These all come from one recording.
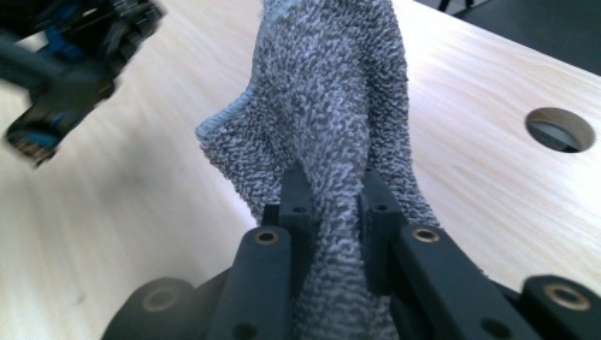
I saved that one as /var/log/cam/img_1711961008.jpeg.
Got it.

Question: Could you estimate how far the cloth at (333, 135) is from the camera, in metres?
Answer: The camera is 0.089 metres from the cloth at (333, 135).

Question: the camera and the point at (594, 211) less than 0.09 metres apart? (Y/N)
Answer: N.

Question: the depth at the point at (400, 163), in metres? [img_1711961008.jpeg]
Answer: Estimated at 0.113 metres.

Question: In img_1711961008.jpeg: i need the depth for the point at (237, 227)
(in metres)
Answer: Around 0.233 metres.

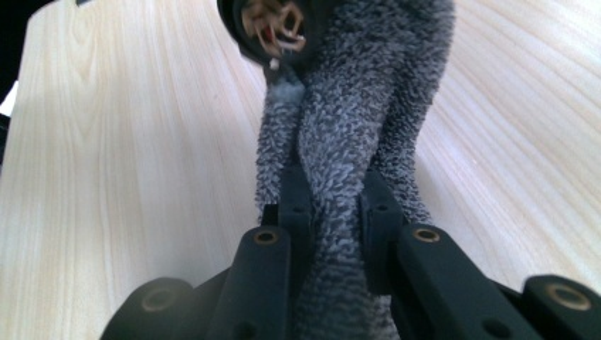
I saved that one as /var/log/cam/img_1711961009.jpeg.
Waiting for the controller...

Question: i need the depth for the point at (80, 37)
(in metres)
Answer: Somewhere near 0.308 metres.

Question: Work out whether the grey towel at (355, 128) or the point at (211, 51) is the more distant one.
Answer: The point at (211, 51) sits farther back.

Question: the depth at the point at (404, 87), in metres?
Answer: I'd estimate 0.094 metres.

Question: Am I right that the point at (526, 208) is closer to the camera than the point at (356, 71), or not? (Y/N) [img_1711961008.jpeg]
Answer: N.

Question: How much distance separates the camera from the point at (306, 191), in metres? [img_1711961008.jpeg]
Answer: Approximately 0.087 metres.

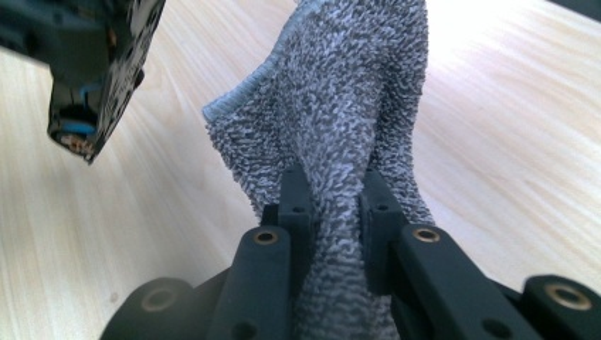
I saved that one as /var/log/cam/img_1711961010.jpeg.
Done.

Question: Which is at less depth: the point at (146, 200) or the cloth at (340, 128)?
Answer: The cloth at (340, 128) is nearer.

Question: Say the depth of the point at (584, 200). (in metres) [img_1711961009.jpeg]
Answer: It's roughly 0.138 metres from the lens.

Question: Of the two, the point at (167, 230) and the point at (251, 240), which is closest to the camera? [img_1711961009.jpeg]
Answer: The point at (251, 240).

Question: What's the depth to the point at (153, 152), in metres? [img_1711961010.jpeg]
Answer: Looks like 0.268 metres.

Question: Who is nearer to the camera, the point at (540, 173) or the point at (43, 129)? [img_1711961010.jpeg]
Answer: Going with the point at (540, 173).

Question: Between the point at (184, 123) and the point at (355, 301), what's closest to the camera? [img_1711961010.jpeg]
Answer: The point at (355, 301) is closest.

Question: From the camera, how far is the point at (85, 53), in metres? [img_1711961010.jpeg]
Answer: Roughly 0.103 metres from the viewpoint.

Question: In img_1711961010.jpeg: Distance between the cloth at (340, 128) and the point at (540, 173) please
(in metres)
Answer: 0.199 metres

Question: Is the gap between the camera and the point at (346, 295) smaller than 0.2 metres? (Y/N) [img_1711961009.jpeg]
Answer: Y.

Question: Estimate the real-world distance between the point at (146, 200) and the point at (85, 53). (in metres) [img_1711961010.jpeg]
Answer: Around 0.163 metres, point to point.

